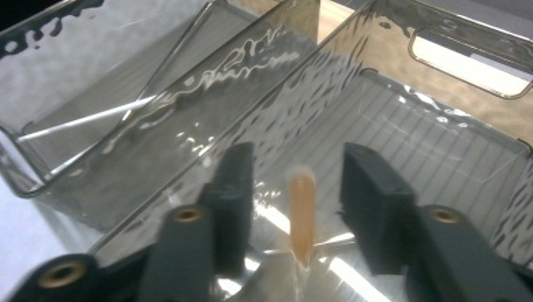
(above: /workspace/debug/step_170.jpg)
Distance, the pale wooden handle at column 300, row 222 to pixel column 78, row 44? 25.2 centimetres.
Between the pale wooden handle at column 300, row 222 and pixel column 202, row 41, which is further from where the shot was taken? Pixel column 202, row 41.
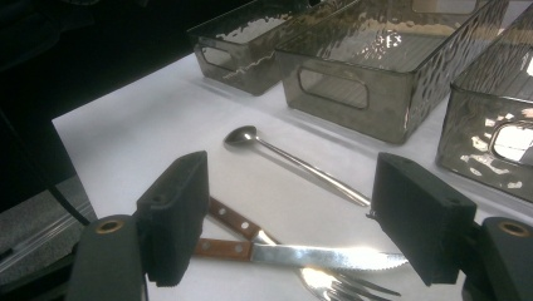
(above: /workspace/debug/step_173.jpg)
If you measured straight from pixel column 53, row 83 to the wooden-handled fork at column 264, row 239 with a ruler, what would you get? 127.6 centimetres.
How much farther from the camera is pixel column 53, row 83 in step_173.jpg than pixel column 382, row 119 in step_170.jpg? 84.5 centimetres.
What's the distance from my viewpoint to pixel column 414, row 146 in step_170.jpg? 23.1 centimetres.
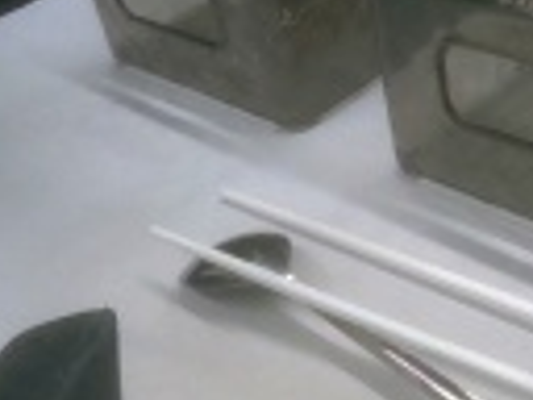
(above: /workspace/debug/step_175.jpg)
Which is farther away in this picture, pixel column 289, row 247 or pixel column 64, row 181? Pixel column 64, row 181.
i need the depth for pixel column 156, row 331 30.1 centimetres.
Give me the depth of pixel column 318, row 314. 28.9 centimetres.
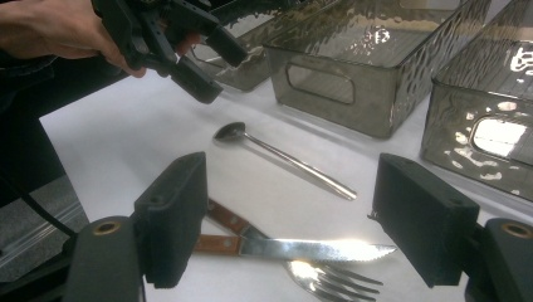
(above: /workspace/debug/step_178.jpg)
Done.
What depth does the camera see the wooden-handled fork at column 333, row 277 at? 17.9 centimetres.
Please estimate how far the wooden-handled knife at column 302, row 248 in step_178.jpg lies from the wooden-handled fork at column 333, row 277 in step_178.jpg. 2.8 centimetres.
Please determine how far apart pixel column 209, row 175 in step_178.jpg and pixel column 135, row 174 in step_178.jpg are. 9.0 centimetres.
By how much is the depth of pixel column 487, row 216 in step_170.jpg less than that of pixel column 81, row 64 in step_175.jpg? 29.7 centimetres.
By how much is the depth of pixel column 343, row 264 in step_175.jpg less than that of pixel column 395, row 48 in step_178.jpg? 8.5 centimetres.
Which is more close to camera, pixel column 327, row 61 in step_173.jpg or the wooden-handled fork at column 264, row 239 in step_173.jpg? The wooden-handled fork at column 264, row 239 in step_173.jpg.
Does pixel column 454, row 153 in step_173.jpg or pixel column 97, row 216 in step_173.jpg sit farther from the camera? Pixel column 97, row 216 in step_173.jpg.
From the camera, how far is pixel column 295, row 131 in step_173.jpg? 31.1 centimetres.
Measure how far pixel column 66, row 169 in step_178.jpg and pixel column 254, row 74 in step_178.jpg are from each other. 26.8 centimetres.
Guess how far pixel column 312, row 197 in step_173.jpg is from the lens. 23.7 centimetres.
